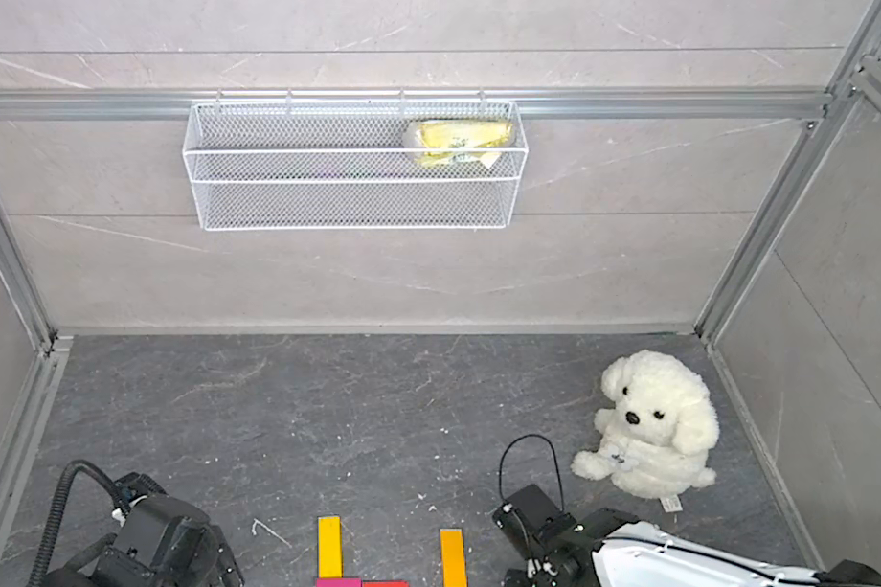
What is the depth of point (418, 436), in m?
1.091
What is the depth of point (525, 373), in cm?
117.2
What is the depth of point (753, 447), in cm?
113.4
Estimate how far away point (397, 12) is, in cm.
85.9
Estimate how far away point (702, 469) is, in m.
0.983
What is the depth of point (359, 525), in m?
0.992
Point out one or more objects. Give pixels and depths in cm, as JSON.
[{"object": "amber orange block", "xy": [456, 576], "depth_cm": 92.4}, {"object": "yellow sponge in basket", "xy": [439, 143], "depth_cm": 86.9}, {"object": "white wire basket", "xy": [403, 164], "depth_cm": 91.3}]
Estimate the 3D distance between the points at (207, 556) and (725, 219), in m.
0.950
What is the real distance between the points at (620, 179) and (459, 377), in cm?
38.7
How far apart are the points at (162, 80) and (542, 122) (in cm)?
52.1
